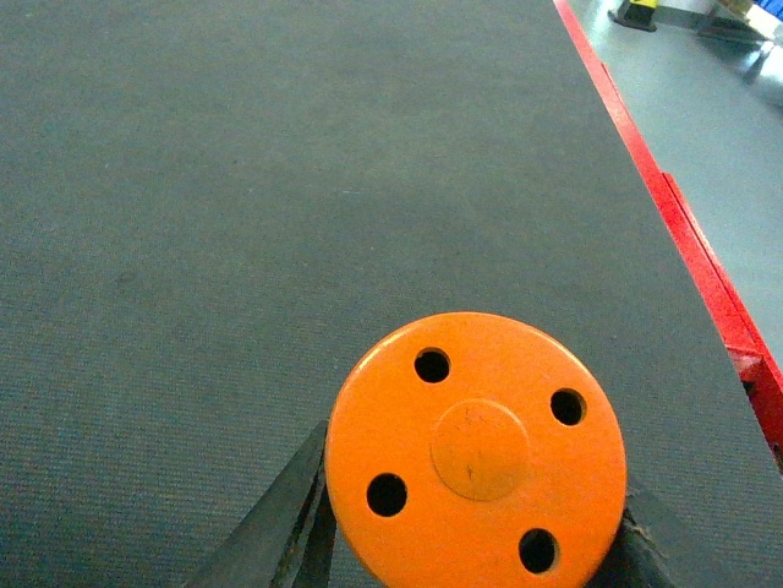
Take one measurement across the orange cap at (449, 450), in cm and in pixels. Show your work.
Actual size ~ 4.5 cm
Edges: (326, 450), (623, 450)
Size in pixels = 623 - 326 = 297 px
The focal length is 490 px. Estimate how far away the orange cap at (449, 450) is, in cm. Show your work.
Depth = focal length * actual size / size in pixels = 490 * 4.5 / 297 = 7.4 cm
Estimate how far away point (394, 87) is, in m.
0.51
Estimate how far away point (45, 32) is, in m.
0.46
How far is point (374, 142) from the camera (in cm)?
42.5
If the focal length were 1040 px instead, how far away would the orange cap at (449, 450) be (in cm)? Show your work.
Depth = focal length * actual size / size in pixels = 1040 * 4.5 / 297 = 15.8 cm
